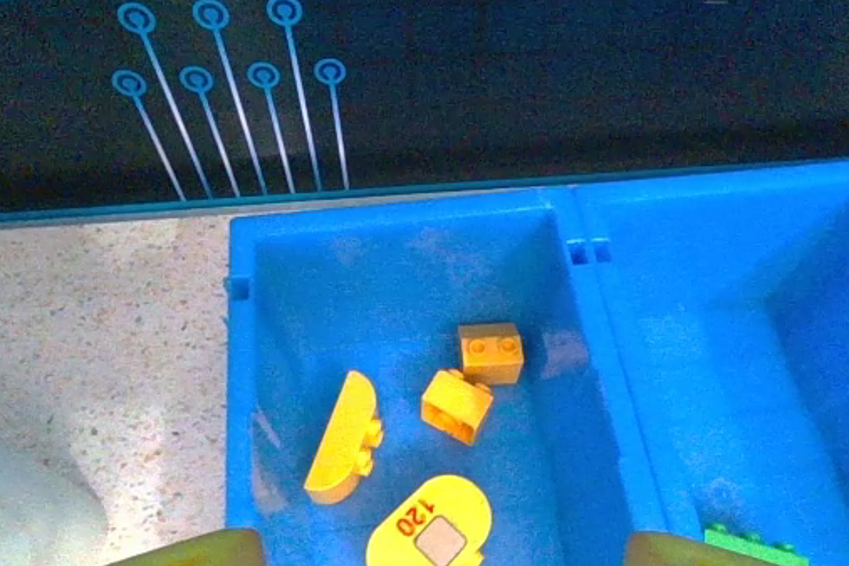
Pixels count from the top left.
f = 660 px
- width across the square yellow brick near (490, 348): 1.3 in
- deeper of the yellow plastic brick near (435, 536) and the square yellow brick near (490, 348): The square yellow brick
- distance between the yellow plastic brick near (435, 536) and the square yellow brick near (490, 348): 4.0 in
